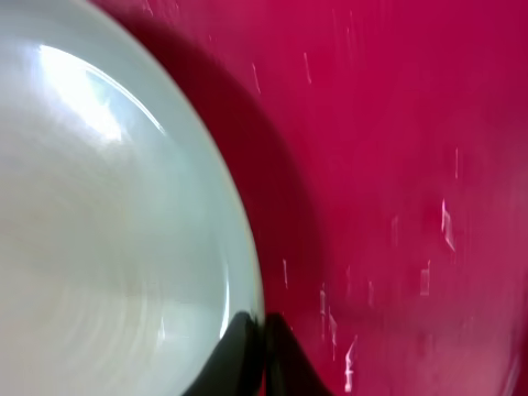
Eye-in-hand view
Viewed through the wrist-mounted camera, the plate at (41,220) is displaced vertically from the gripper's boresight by 15 millimeters up.
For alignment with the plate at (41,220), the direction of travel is left.
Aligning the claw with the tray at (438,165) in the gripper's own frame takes 48 millimeters right and 39 millimeters up.
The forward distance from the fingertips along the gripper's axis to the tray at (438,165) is 19 millimeters.
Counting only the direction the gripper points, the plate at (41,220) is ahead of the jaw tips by 32 millimeters.
